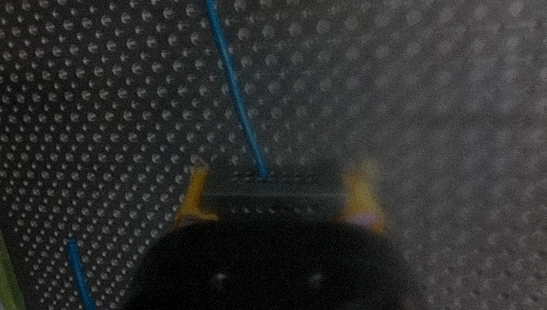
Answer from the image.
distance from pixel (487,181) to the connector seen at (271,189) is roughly 224 millimetres
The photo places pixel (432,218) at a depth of 299 millimetres.
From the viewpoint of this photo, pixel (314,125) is 303 millimetres away.
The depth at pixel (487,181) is 278 millimetres.
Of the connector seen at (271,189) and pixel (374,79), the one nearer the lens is the connector seen at (271,189).
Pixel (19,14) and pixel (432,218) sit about 395 millimetres from each other.
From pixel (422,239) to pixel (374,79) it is 132 millimetres.
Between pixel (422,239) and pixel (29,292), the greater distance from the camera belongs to pixel (29,292).
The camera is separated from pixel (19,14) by 348 millimetres.
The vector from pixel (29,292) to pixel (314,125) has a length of 433 millimetres.
